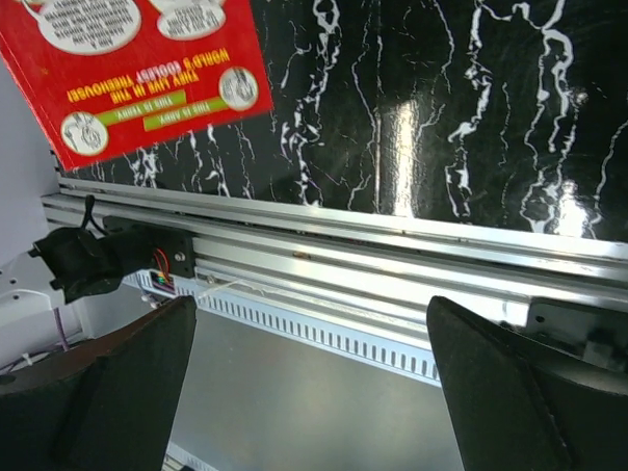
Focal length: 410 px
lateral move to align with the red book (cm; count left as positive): 10.5
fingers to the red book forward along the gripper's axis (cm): 13.4
